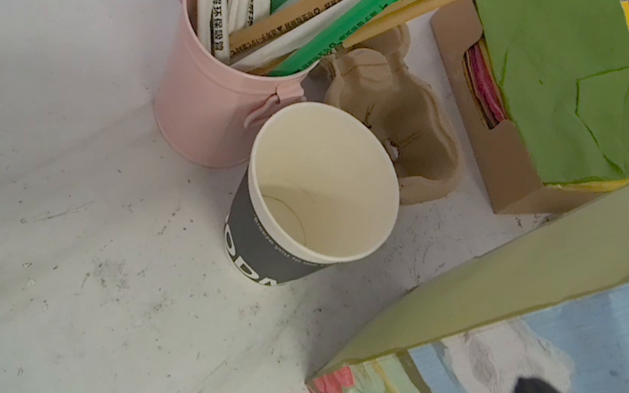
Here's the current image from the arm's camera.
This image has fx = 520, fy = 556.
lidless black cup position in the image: (311, 195)
